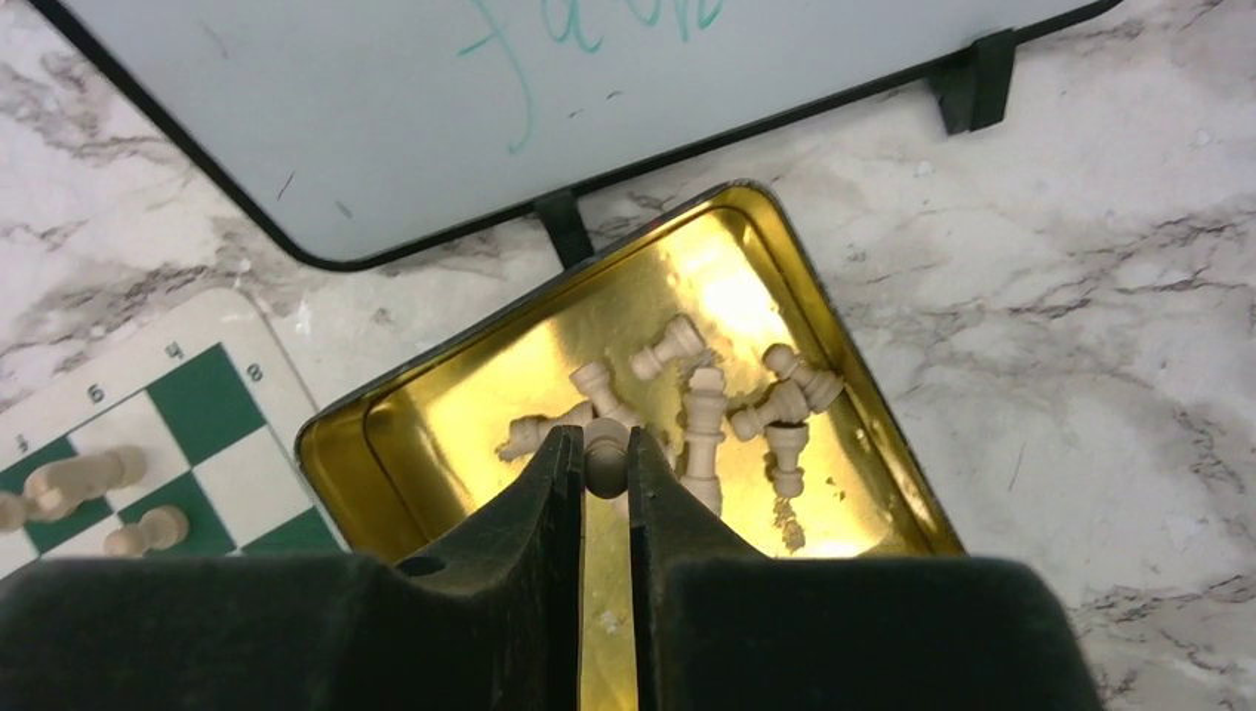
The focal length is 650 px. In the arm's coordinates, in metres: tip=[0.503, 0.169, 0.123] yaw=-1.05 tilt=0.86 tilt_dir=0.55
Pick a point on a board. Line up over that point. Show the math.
Board: at (194, 396)
Going straight down, the gripper lands at: (627, 406)
Error right in the picture ~ -0.172 m
Error up in the picture ~ 0.005 m
Picture right, in the arm's axes = (cos(yaw), sin(yaw)) = (cos(-1.05), sin(-1.05)) = (0.498, -0.867)
Picture up, in the arm's axes = (-sin(yaw), cos(yaw)) = (0.867, 0.498)
Move = error right * picture right + error up * picture up = -0.172 * (0.498, -0.867) + 0.005 * (0.867, 0.498) = (-0.081, 0.152) m
Target = tip + move = (0.503, 0.169) + (-0.081, 0.152) = (0.422, 0.321) m
Distance to move = sqrt((-0.081)**2 + 0.152**2) = 0.172 m
Lined up to begin with (within 0.02 m)? 0.172 >= 0.02, so no
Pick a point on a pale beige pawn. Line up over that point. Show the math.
Pale beige pawn: at (822, 384)
Going straight down, the gripper lands at: (627, 406)
Error right in the picture ~ 0.069 m
Error up in the picture ~ 0.009 m
Picture right, in the arm's axes = (cos(yaw), sin(yaw)) = (cos(-1.05), sin(-1.05)) = (0.498, -0.867)
Picture up, in the arm's axes = (-sin(yaw), cos(yaw)) = (0.867, 0.498)
Move = error right * picture right + error up * picture up = 0.069 * (0.498, -0.867) + 0.009 * (0.867, 0.498) = (0.042, -0.055) m
Target = tip + move = (0.503, 0.169) + (0.042, -0.055) = (0.545, 0.114) m
Distance to move = sqrt(0.042**2 + (-0.055)**2) = 0.069 m
Lined up to begin with (within 0.02 m)? 0.069 >= 0.02, so no
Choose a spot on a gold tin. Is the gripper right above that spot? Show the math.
Gold tin: at (403, 467)
Going straight down, the gripper lands at: (627, 406)
Error right in the picture ~ -0.087 m
Error up in the picture ~ -0.023 m
Picture right, in the arm's axes = (cos(yaw), sin(yaw)) = (cos(-1.05), sin(-1.05)) = (0.498, -0.867)
Picture up, in the arm's axes = (-sin(yaw), cos(yaw)) = (0.867, 0.498)
Move = error right * picture right + error up * picture up = -0.087 * (0.498, -0.867) + (-0.023) * (0.867, 0.498) = (-0.063, 0.064) m
Target = tip + move = (0.503, 0.169) + (-0.063, 0.064) = (0.440, 0.233) m
Distance to move = sqrt((-0.063)**2 + 0.064**2) = 0.090 m
Lined up (within 0.02 m)? 0.090 >= 0.02, so no
